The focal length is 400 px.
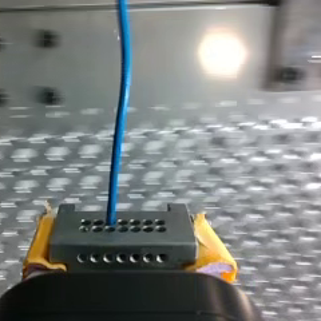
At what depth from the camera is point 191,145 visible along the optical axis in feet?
0.832

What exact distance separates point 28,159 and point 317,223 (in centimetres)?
19.9

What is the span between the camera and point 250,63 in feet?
0.806

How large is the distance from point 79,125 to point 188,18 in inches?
3.37

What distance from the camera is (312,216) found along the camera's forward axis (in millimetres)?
287

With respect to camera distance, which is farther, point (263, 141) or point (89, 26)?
point (263, 141)

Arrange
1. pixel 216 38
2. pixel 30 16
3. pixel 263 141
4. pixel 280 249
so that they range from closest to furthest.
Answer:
pixel 30 16, pixel 216 38, pixel 263 141, pixel 280 249

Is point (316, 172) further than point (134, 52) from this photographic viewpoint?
Yes

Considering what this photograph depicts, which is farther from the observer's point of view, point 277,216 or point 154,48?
point 277,216

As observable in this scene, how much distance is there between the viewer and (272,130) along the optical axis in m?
0.262

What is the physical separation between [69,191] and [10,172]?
0.123 ft

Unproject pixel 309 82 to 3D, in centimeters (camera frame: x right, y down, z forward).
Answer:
(8.7, -4.6, 25.2)

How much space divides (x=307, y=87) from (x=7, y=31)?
17.6cm

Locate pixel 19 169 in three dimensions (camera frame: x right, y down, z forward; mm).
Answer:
(-85, 5, 236)

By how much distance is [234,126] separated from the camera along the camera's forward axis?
0.256 meters

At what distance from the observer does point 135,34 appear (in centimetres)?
22.7

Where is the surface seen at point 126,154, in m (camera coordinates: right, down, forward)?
(-0.021, -0.004, 0.247)

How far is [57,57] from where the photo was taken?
8.72 inches

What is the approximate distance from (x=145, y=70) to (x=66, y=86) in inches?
1.82

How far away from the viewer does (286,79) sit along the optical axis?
0.817ft

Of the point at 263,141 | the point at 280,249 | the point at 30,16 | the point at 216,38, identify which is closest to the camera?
the point at 30,16

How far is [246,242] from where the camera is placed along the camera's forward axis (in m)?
0.283

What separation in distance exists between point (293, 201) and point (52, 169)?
0.525 ft
